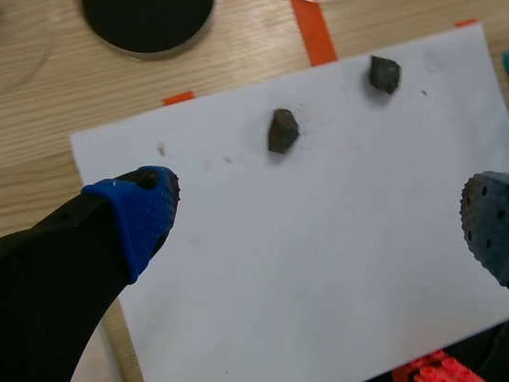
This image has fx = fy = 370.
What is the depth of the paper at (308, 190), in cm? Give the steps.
Actual span: about 21.1 cm
Edge pixels: (275, 79), (366, 380)
Span in pixels = sqrt((366 - 275)^2 + (380 - 79)^2) = 314 px
Depth = focal length * actual span / span in pixels = 370 * 21.1 / 314 = 24.9 cm
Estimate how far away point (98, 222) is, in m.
0.08
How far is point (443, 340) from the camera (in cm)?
25.5
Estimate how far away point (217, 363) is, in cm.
23.1
